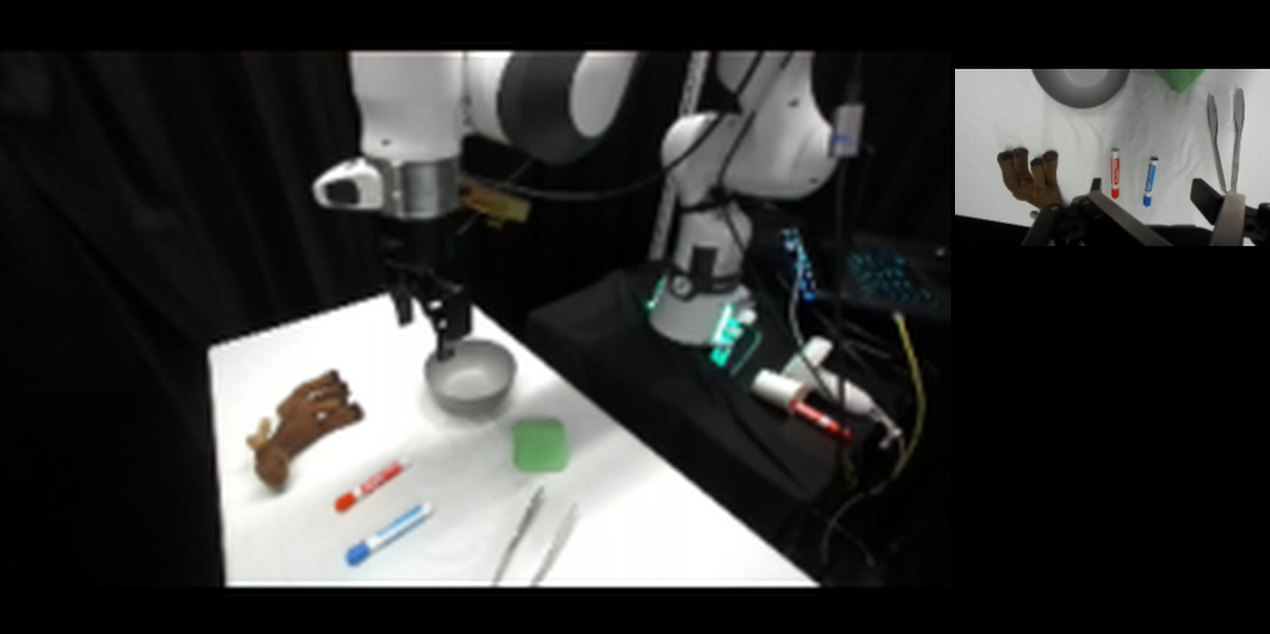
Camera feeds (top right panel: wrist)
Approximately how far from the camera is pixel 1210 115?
36.1 centimetres

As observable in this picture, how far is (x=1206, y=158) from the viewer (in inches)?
15.36

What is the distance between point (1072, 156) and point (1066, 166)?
3.0cm

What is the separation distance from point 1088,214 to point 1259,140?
43.7 cm

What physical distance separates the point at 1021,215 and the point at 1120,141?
346mm

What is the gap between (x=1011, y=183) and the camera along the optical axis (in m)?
0.394

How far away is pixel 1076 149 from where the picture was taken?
1.317 feet

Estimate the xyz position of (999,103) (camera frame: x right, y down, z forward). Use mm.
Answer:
(-252, -125, 377)

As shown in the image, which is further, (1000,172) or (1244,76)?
(1000,172)

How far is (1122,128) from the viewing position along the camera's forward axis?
0.380 meters

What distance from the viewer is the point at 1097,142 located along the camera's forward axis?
393 millimetres

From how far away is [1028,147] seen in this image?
0.406m

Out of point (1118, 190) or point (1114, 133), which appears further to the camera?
point (1118, 190)

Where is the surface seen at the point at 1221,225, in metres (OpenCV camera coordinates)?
(0.051, 0.031, 0.080)

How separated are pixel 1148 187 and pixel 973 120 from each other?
43.5 centimetres

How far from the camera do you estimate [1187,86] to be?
0.327 m

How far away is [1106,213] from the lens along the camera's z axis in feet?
0.298

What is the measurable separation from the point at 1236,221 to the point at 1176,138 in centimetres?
31.7

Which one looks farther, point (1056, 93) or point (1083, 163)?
point (1083, 163)

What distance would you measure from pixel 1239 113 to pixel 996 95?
522 mm

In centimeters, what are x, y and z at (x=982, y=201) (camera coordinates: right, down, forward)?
(-35.7, 11.6, 46.5)
